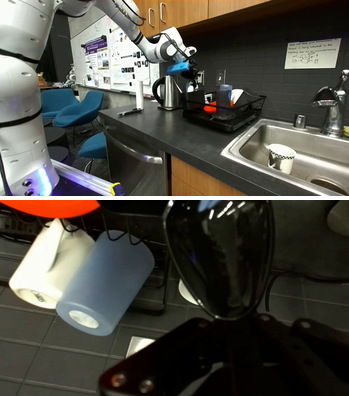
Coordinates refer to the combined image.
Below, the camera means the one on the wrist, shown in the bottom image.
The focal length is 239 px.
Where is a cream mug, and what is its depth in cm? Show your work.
Pixel: (47, 265)
Endpoints: (27, 302), (70, 232)
Span in pixels = √((70 − 27)² + (302 − 232)²) = 82 px
Physical span ≈ 10.6 cm
Depth = focal length × physical span / span in pixels = 239 × 10.6 / 82 = 30.9 cm
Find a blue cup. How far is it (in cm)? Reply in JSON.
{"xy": [106, 281], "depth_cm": 28.7}
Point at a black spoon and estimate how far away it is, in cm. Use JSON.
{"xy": [220, 262], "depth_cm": 11.5}
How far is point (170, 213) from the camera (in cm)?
11.5
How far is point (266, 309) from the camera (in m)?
0.392
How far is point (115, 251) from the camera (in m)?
0.307
